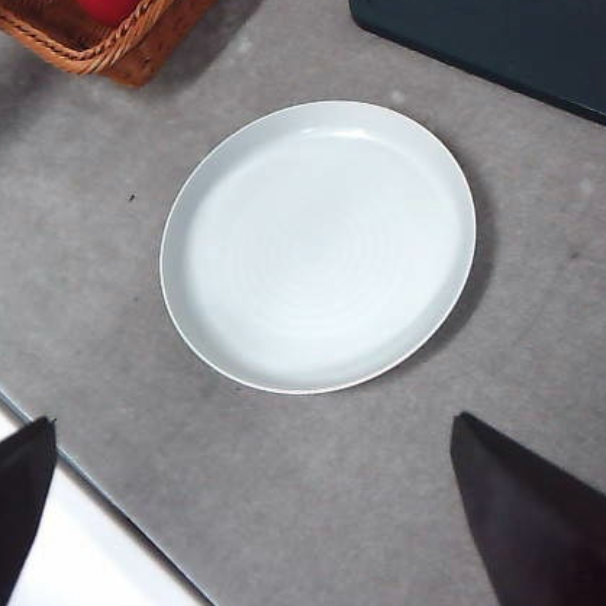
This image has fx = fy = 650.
i wonder if the plate near [318, 241] is wider than 10 centimeters
A) Yes
B) No
A
